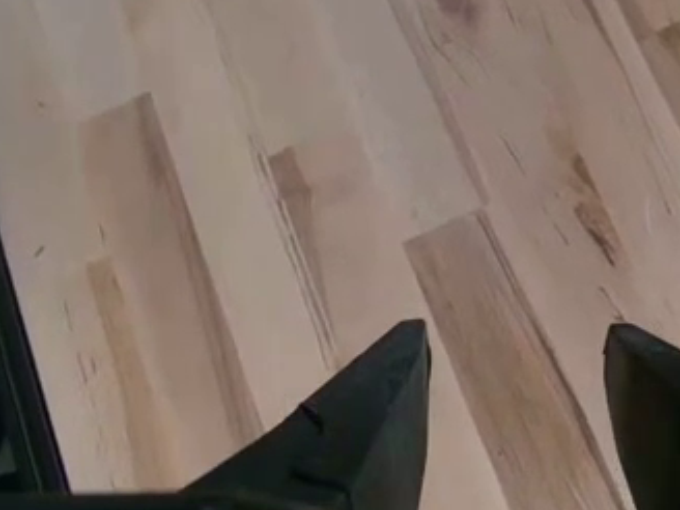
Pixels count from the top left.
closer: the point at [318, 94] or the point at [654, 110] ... The point at [654, 110]
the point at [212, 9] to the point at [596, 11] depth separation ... 0.058 m
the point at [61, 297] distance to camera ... 0.348 m
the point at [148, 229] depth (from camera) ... 0.339 m
